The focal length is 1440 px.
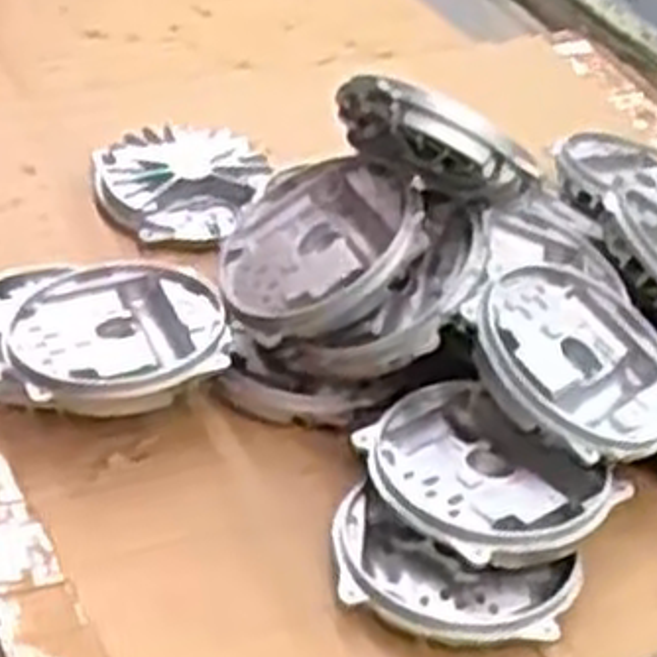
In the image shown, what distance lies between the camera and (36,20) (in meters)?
1.101

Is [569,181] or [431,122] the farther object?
[569,181]

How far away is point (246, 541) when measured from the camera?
652mm

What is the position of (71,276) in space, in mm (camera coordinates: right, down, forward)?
(-134, -27, 758)

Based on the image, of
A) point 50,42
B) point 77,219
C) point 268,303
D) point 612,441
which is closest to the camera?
point 612,441

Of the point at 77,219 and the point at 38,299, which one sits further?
the point at 77,219

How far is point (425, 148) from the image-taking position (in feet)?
2.235

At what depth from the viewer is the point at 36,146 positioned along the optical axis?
3.031 feet

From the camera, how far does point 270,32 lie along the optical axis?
1.115 meters

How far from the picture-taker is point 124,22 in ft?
3.656

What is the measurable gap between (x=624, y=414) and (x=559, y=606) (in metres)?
0.101

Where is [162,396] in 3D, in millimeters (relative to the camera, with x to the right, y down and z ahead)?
(-80, 32, 692)

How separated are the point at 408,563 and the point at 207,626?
96 mm

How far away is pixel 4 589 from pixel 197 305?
191 millimetres

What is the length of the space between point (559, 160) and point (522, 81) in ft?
0.731

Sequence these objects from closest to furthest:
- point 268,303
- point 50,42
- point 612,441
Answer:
point 612,441 → point 268,303 → point 50,42

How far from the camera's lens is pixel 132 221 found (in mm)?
857

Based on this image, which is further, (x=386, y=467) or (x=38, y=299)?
(x=38, y=299)

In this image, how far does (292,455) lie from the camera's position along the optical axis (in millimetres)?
708

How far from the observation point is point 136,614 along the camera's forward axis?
2.019 feet

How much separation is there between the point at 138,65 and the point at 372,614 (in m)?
0.586

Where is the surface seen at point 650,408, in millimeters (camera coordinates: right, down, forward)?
(152, 38, 678)

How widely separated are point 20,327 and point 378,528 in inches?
8.31
